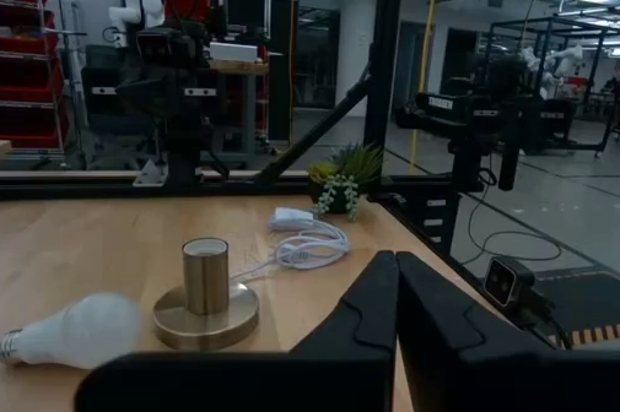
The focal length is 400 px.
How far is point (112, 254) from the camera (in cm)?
49.7
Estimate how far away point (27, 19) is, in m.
2.587
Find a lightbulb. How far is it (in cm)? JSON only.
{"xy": [89, 334], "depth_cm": 30.4}
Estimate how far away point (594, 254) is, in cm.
244.3
